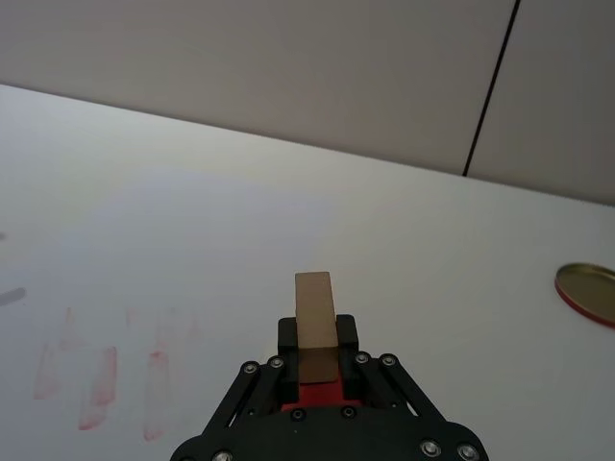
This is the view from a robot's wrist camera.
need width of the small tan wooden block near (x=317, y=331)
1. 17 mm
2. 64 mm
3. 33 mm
1
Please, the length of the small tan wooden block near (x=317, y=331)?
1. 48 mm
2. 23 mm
1
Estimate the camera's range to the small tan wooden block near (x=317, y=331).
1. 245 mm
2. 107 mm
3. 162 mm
3
